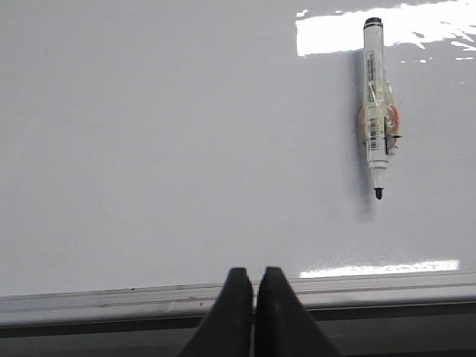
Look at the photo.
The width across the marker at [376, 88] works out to 1.6 cm.
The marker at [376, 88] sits 32.6 cm from the camera.
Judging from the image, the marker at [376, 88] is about 13.4 cm long.
